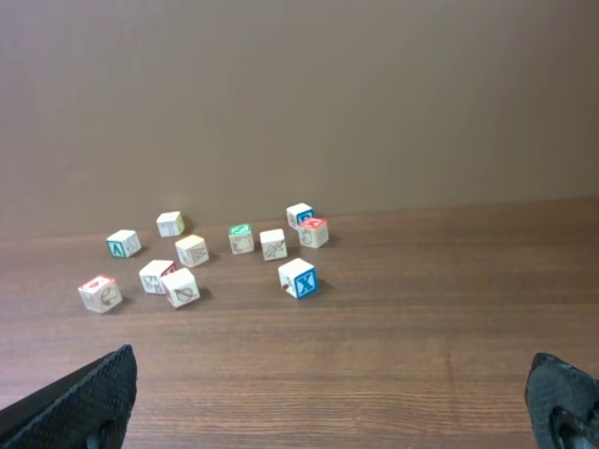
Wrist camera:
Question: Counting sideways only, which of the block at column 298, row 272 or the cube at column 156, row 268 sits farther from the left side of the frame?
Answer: the block

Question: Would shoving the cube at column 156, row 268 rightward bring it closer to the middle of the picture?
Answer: yes

